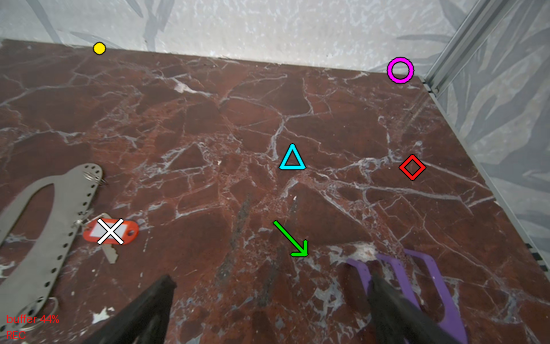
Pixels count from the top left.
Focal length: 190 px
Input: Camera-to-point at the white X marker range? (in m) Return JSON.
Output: {"answer_m": 0.190}
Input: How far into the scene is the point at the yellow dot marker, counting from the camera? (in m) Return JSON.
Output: {"answer_m": 0.379}
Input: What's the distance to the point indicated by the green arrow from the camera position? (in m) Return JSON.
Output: {"answer_m": 0.190}
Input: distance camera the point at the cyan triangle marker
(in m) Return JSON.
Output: {"answer_m": 0.255}
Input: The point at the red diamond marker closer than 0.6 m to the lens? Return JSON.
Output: {"answer": true}
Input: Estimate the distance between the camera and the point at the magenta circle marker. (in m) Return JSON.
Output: {"answer_m": 0.405}
